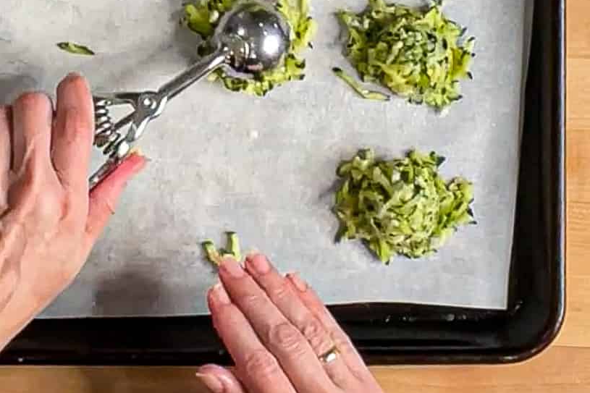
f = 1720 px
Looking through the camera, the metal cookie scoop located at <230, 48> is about 88.6 cm away.
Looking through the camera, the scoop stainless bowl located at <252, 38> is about 88.7 cm away.
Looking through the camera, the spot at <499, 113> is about 91.1 cm away.
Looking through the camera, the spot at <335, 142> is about 90.9 cm away.
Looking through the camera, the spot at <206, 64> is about 88.2 cm away.
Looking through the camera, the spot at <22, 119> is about 83.0 cm away.
